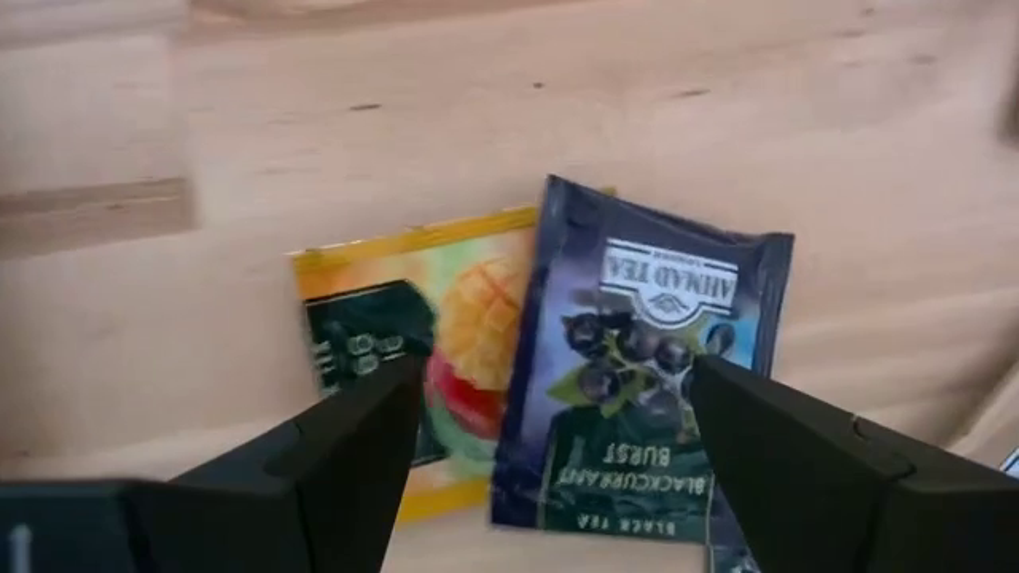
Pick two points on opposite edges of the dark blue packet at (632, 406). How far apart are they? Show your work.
Actual span ≈ 7.6 cm
Edge pixels: (609, 533), (669, 215)
Span in pixels = √((669 - 609)² + (533 - 215)²) = 324 px
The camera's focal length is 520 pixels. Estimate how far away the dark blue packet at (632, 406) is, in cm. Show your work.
Distance = focal length × actual span / span in pixels = 520 × 7.6 / 324 = 12.2 cm
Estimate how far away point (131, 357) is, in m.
0.119
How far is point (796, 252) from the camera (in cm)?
13.0
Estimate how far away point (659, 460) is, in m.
0.121
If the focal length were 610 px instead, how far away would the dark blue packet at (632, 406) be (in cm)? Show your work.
Distance = focal length × actual span / span in pixels = 610 × 7.6 / 324 = 14.3 cm
